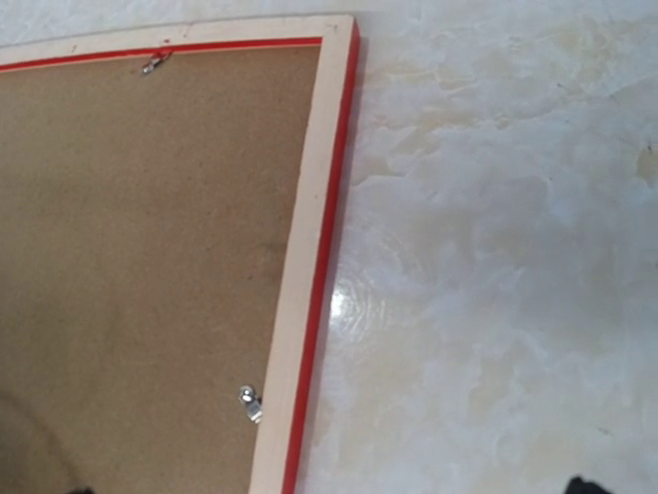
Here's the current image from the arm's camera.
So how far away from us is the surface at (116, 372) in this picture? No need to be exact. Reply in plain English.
The camera is 26 centimetres from the surface at (116, 372).
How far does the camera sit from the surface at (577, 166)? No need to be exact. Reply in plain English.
Approximately 24 centimetres.
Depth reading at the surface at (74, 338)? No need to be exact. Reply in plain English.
27 centimetres, roughly.
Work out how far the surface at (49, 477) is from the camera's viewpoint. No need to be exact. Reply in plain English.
About 26 centimetres.
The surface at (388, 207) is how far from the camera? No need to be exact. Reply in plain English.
26 centimetres or so.
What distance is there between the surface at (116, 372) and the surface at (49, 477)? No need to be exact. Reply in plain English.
They're about 8 centimetres apart.
